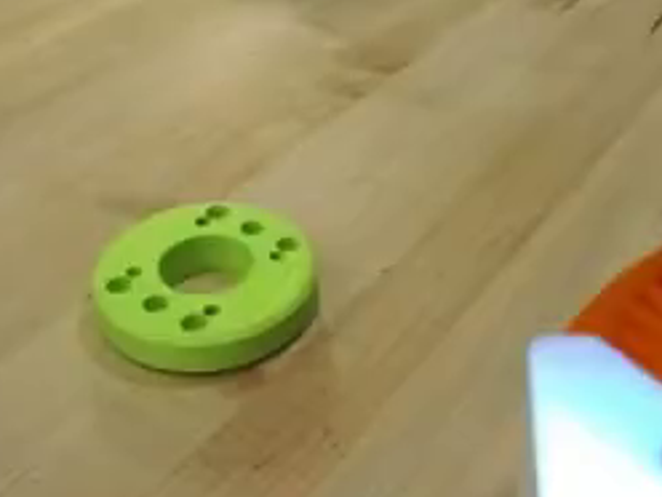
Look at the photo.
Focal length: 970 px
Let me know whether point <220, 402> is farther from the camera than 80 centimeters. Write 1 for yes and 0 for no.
0
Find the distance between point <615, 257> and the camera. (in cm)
Close to 44.2 centimeters.
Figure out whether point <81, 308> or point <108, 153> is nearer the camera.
Point <81, 308>, I think.
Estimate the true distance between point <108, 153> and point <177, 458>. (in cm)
Around 20.2 centimeters.
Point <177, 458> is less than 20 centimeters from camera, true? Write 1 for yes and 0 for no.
0
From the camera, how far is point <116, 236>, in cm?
It's 45.9 centimeters away.
